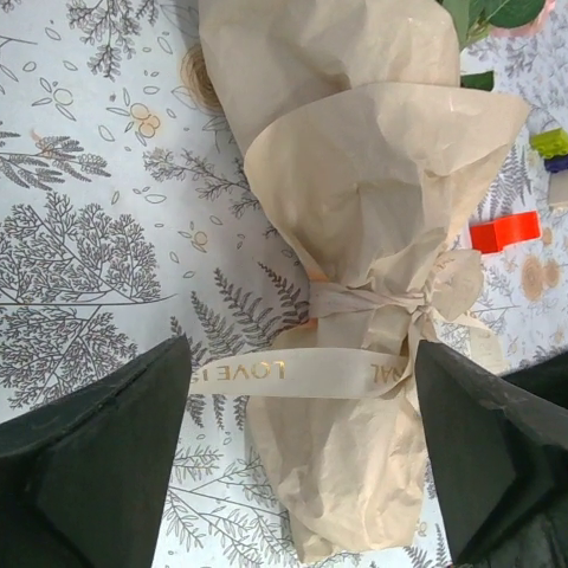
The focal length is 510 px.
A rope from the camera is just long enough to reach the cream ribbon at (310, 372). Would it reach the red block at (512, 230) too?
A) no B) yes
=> A
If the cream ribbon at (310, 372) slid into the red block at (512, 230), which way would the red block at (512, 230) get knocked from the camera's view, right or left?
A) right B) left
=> A
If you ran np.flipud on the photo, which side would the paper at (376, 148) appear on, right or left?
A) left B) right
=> B
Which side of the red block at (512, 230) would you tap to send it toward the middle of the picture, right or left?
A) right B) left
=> A
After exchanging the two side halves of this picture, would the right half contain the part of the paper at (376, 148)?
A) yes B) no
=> B
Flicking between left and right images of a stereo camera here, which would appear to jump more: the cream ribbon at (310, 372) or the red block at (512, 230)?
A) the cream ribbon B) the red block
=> A
